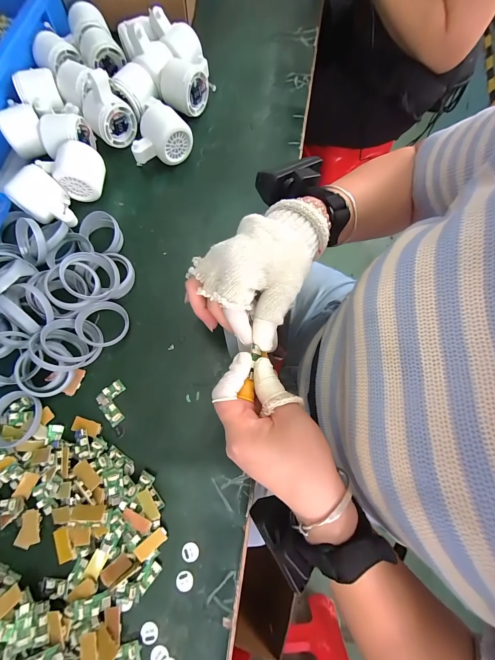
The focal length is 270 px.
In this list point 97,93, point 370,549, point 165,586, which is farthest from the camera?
point 97,93

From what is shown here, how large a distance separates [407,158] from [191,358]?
328 millimetres

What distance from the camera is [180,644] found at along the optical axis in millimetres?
257

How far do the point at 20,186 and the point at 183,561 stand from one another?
1.574 feet

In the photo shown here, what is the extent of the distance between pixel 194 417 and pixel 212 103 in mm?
488

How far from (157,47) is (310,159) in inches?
12.95

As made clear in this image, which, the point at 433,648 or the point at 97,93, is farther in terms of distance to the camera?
the point at 97,93

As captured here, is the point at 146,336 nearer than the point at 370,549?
No

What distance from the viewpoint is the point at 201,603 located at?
26.5 cm

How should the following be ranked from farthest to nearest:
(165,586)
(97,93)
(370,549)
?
(97,93)
(165,586)
(370,549)

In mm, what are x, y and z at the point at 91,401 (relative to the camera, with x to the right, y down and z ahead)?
(-185, 85, 311)

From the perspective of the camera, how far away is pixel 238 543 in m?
0.280

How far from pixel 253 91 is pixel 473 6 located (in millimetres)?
393

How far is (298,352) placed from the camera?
458mm

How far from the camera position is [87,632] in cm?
25.2

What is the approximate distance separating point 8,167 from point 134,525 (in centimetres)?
53.0

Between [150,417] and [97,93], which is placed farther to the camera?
[97,93]

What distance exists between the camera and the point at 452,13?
0.481m

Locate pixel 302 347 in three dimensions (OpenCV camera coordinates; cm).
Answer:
(9.0, 3.0, 45.8)

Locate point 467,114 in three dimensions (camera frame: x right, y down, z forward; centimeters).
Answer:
(150.1, -147.5, 194.0)

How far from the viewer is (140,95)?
396mm

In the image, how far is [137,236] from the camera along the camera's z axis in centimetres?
37.6

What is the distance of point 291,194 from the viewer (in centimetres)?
27.9
